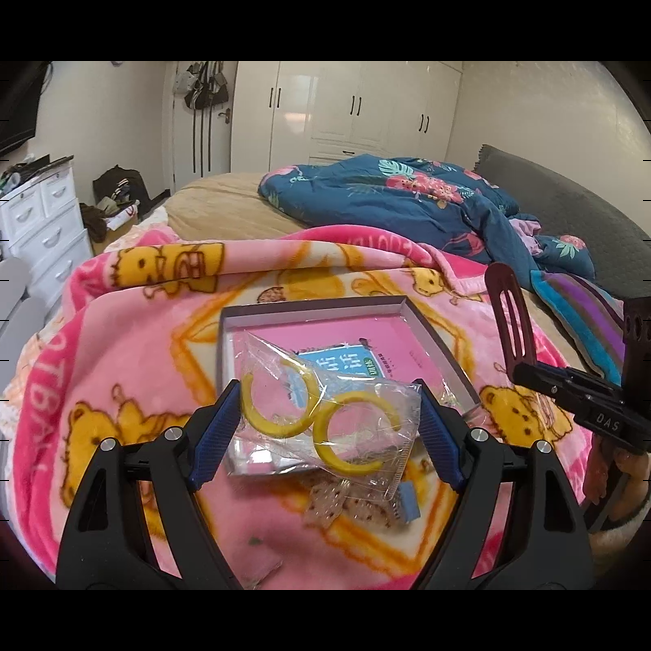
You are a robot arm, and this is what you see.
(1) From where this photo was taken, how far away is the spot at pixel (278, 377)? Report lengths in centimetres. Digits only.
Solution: 9.9
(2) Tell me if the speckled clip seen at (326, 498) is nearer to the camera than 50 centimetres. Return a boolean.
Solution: true
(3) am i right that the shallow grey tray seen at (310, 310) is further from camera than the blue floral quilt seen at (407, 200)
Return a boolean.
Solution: false
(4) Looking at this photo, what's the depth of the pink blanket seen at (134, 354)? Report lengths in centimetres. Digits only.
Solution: 27.5
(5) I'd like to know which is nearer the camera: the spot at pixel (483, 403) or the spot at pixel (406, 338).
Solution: spot at pixel (483, 403)
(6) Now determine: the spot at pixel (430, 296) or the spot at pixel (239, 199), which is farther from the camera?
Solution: spot at pixel (239, 199)
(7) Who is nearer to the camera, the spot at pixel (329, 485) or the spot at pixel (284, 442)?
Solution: spot at pixel (284, 442)
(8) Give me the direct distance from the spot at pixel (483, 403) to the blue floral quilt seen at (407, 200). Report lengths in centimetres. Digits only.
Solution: 50.1
